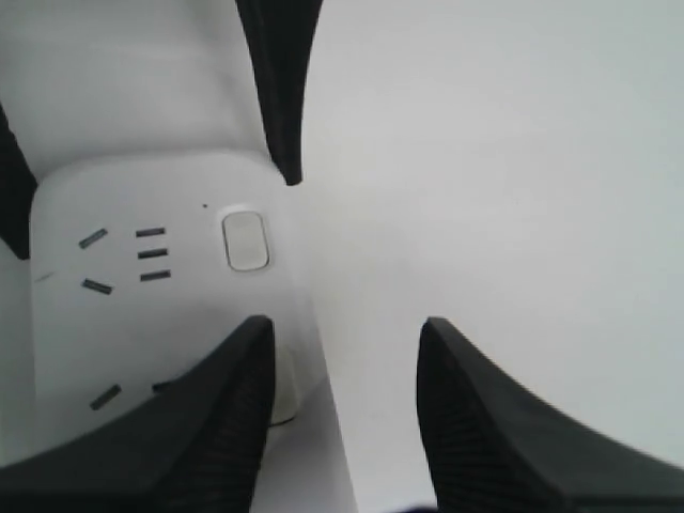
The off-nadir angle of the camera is 24 degrees.
